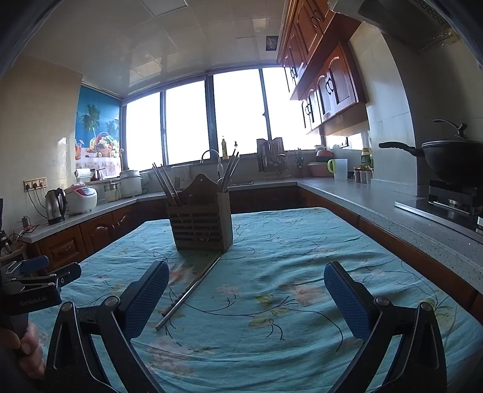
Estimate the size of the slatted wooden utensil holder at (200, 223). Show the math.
Actual span ≈ 18.5 cm
Edges: (195, 177), (202, 249)
Span in pixels = √((202 − 195)² + (249 − 177)²) = 72 px
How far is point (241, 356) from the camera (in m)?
0.148
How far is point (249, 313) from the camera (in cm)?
21.8
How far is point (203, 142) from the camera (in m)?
2.112
